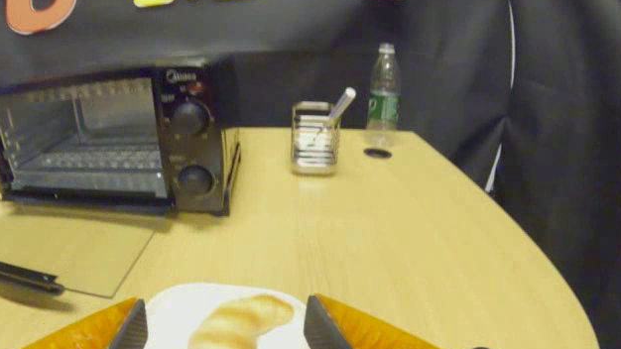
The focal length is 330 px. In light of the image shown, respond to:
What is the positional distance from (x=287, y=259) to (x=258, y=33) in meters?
0.65

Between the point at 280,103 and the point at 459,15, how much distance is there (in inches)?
24.42

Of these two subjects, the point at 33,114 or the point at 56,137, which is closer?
the point at 33,114

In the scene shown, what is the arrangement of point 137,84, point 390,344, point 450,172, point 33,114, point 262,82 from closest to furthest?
point 390,344 < point 137,84 < point 33,114 < point 450,172 < point 262,82

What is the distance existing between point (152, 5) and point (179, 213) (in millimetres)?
671

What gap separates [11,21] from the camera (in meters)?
0.52

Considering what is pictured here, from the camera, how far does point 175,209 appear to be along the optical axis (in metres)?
0.38

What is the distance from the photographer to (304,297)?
0.26 metres

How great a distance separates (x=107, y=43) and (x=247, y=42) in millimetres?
386

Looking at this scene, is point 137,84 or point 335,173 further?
point 335,173

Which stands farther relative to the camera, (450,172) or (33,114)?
(450,172)

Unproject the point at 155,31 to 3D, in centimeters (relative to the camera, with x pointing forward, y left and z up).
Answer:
(67.5, 37.7, 43.5)

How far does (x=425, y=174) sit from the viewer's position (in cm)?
52.0

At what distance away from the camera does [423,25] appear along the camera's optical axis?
73.7cm

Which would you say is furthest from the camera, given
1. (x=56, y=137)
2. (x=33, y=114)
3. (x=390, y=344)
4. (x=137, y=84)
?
(x=56, y=137)

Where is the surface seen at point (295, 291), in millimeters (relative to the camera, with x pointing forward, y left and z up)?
(268, 9, -119)

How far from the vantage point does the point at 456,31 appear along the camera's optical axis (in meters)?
0.74

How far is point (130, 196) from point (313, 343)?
12.80 inches

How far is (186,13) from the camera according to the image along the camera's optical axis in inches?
26.44

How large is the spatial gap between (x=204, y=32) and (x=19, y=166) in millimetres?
581

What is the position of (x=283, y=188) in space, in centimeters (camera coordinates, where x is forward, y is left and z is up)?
(45.7, 3.9, -2.4)

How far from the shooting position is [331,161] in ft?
1.67

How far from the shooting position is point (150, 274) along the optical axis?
0.862ft
